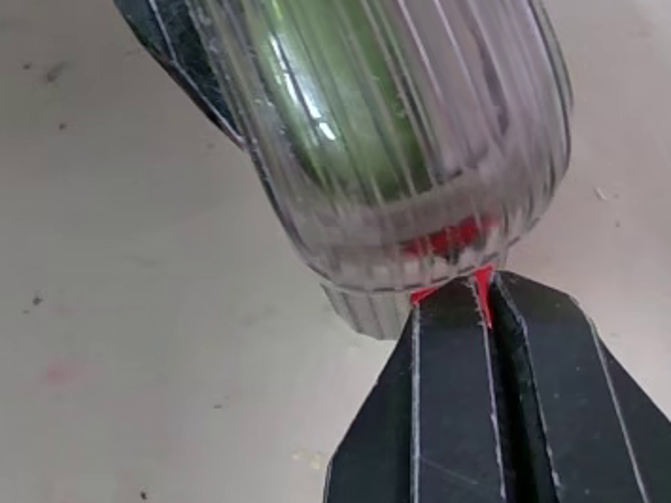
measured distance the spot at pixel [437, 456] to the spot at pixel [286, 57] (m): 0.064
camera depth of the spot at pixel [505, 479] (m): 0.061
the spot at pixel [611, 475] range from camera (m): 0.059
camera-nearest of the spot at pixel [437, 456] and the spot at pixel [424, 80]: spot at pixel [437, 456]
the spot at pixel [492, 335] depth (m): 0.082
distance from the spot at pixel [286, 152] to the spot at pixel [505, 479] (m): 0.062
